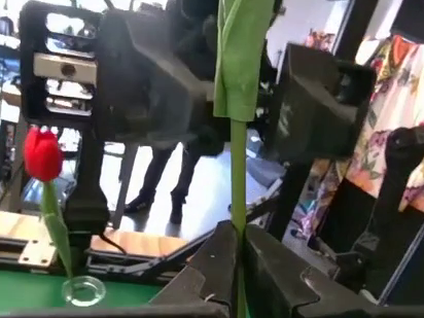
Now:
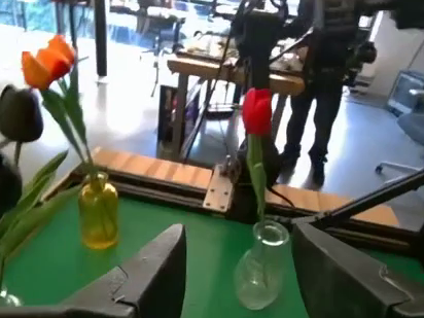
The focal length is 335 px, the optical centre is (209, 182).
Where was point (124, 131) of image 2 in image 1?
out of view
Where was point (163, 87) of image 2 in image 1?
[3, 122]
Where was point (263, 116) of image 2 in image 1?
[50, 159]
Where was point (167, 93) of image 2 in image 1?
[9, 128]
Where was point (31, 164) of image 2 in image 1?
out of view
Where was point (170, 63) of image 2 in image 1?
[5, 95]
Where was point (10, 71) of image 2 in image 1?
out of view
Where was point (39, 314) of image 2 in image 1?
on the gripper
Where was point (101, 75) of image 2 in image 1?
out of view
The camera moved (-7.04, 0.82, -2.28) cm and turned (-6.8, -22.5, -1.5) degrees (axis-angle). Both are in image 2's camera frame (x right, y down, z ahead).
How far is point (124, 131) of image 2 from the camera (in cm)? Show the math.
Match in image 1: out of view, so can't triangulate
Depth ≈ 283.9 cm
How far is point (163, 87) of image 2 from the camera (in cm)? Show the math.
Match in image 1: (3, 122)
Lens distortion: small
Without the rotation = (3, 122) rotated by (6.8, 22.5, 1.5) degrees = (154, 88)
Shift in x = 154 - 163 = -9 px, too small to triangulate
Depth ≈ 251.3 cm
